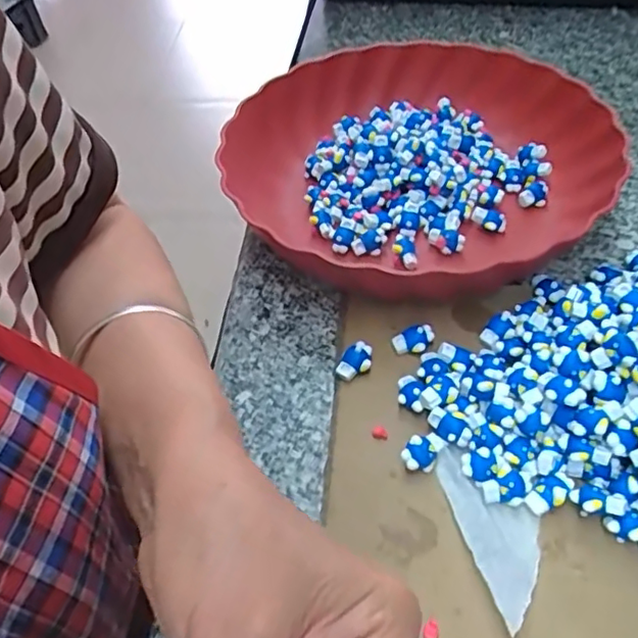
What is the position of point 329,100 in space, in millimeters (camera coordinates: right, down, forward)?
(8, -161, 449)

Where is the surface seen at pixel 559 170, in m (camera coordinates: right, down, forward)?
(0.166, -0.102, 0.415)

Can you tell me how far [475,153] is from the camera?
1.396ft

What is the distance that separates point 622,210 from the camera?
1.293ft

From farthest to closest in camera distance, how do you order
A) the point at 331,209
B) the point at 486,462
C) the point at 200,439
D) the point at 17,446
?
the point at 331,209 → the point at 486,462 → the point at 200,439 → the point at 17,446

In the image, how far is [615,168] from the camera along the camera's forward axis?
0.361 m

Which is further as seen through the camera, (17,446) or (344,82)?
(344,82)

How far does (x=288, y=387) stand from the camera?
32.1cm

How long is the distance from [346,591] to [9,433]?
10.6cm

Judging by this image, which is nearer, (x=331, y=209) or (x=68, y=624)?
(x=68, y=624)

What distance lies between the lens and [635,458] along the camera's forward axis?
0.825 feet

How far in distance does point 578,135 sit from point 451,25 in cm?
28.2

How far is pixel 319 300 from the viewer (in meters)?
0.362

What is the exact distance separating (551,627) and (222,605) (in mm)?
148

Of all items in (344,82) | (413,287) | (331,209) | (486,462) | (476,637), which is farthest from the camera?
(344,82)

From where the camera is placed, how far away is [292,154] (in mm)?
436

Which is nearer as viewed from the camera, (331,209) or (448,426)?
(448,426)

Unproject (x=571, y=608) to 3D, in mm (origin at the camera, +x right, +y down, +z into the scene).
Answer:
(101, 116, 236)

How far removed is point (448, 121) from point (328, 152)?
0.096 metres

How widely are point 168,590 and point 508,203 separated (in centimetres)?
33.2

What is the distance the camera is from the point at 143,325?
0.269m

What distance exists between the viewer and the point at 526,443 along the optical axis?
0.272 m

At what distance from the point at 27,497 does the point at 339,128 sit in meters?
0.346
